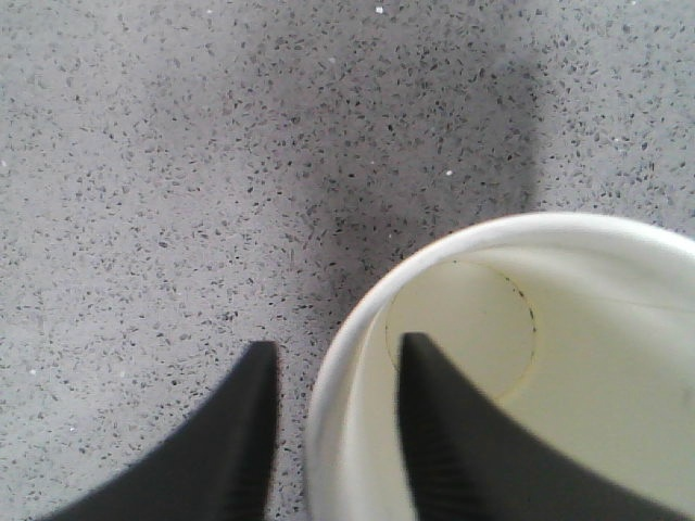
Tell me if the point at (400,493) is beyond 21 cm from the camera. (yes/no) no
